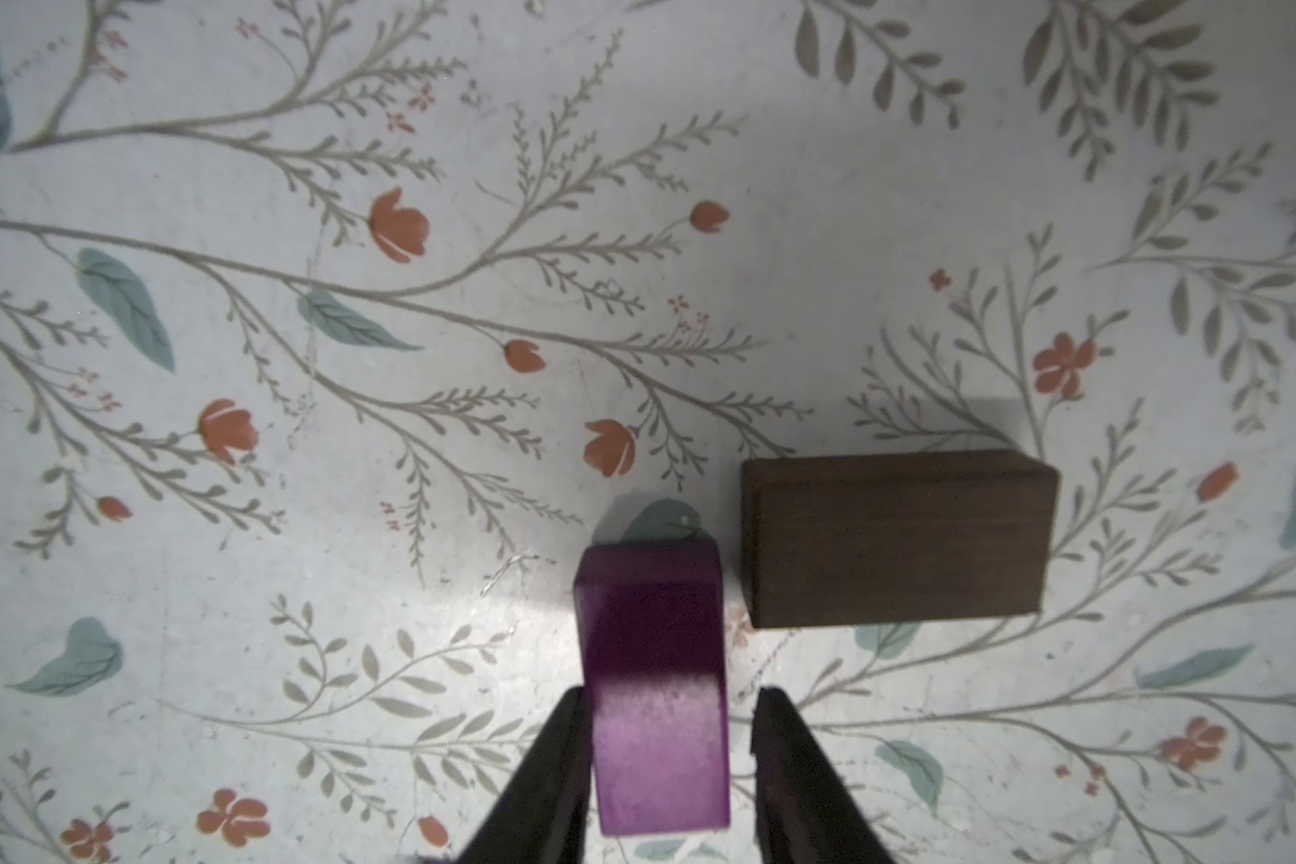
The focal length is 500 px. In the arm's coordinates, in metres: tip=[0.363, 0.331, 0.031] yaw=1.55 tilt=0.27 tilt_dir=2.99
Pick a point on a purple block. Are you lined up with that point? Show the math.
Purple block: pixel (643, 611)
Going straight down, the gripper lands at: (683, 691)
Offset right in the picture ≈ -0.008 m
Offset up in the picture ≈ 0.017 m
Picture right, in the arm's axes = (cos(yaw), sin(yaw)) = (cos(1.55), sin(1.55)) = (0.021, 1.000)
Picture up, in the arm's axes = (-sin(yaw), cos(yaw)) = (-1.000, 0.021)
Move = offset right · picture right + offset up · picture up = -0.008 · (0.021, 1.000) + 0.017 · (-1.000, 0.021) = (-0.017, -0.008) m
Target = tip + move = (0.363, 0.331) + (-0.017, -0.008) = (0.346, 0.323) m
Length of the move = √((-0.017)² + (-0.008)²) = 0.019 m
Lined up (within 0.02 m)? 0.019 < 0.02, so yes
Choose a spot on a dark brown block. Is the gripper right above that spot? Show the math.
Dark brown block: pixel (897, 536)
Going straight down, the gripper lands at: (683, 691)
Offset right in the picture ≈ 0.041 m
Offset up in the picture ≈ 0.032 m
Picture right, in the arm's axes = (cos(yaw), sin(yaw)) = (cos(1.55), sin(1.55)) = (0.021, 1.000)
Picture up, in the arm's axes = (-sin(yaw), cos(yaw)) = (-1.000, 0.021)
Move = offset right · picture right + offset up · picture up = 0.041 · (0.021, 1.000) + 0.032 · (-1.000, 0.021) = (-0.031, 0.042) m
Target = tip + move = (0.363, 0.331) + (-0.031, 0.042) = (0.332, 0.373) m
Length of the move = √((-0.031)² + 0.042²) = 0.052 m
Lined up (within 0.02 m)? 0.052 ≥ 0.02, so no
